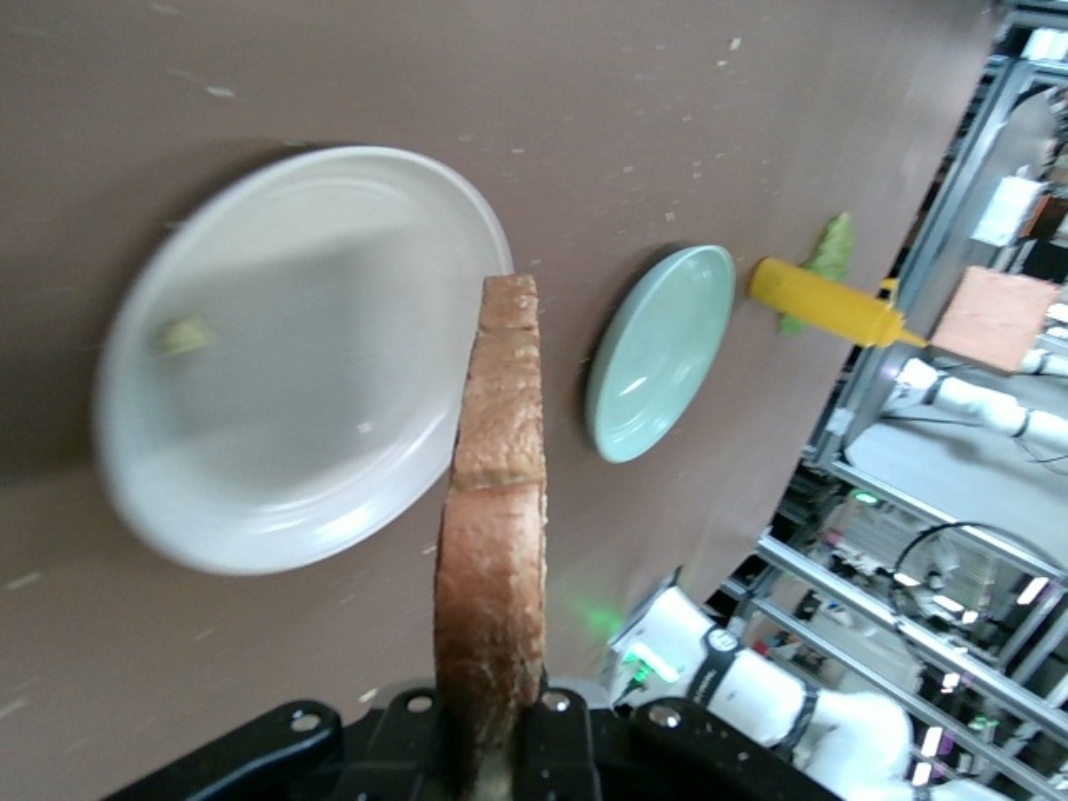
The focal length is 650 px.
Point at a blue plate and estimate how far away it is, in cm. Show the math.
Position in the image: (661, 341)
Endpoints: (604, 456), (709, 246)
Span in the image = √((709 - 604)² + (456 - 246)²) = 235 px
Real span ≈ 19.9 cm
Distance from the camera = focal length × real span / span in the image = 650 × 19.9 / 235 = 55.0 cm
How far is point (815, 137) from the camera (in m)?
0.674
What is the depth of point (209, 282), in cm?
23.7
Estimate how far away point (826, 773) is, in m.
0.847
